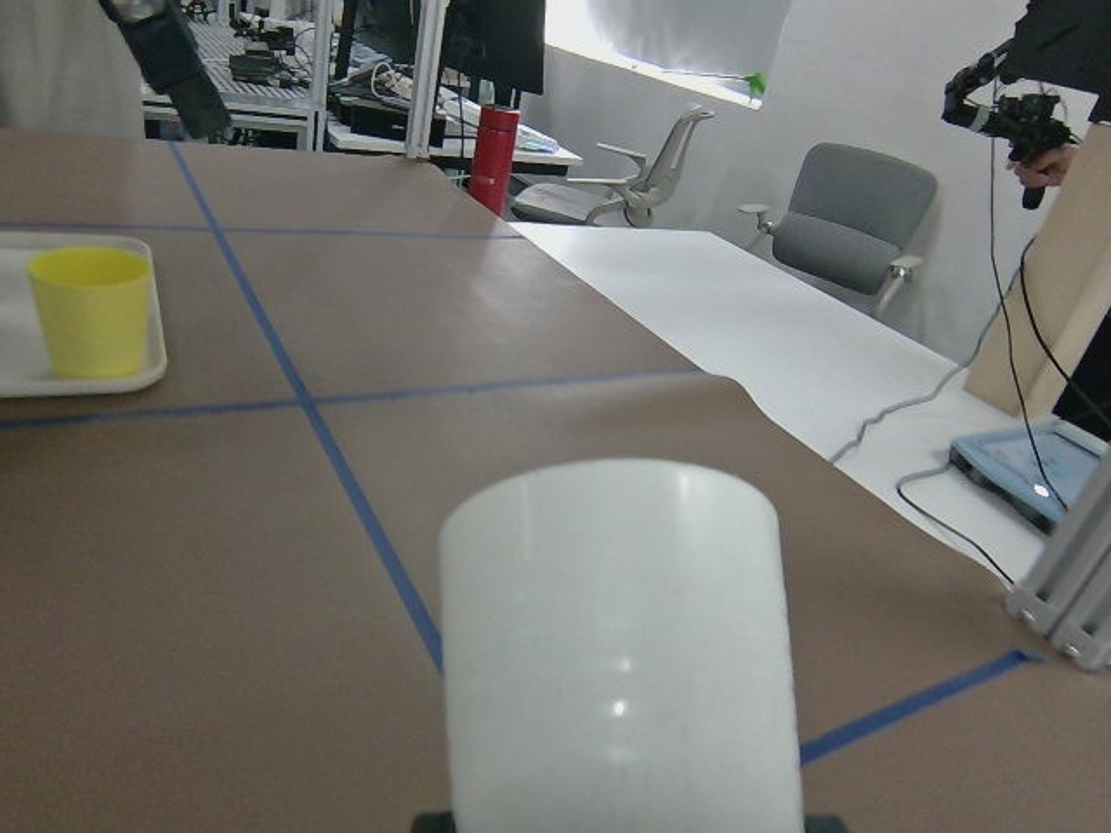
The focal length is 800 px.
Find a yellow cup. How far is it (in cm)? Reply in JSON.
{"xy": [91, 290], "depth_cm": 52.3}
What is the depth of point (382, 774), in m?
0.352
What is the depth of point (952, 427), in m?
1.077
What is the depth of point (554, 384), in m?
0.723
